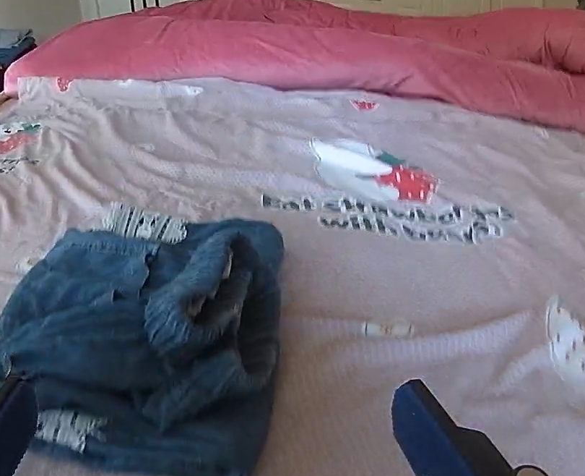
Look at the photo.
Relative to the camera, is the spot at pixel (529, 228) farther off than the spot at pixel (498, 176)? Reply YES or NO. NO
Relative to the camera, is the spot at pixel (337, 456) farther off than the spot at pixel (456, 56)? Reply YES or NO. NO
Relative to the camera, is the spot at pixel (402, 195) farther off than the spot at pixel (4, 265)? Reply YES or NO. YES
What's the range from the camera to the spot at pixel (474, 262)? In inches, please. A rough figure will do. 14 in
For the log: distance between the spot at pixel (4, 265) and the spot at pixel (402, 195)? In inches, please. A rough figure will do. 16 in
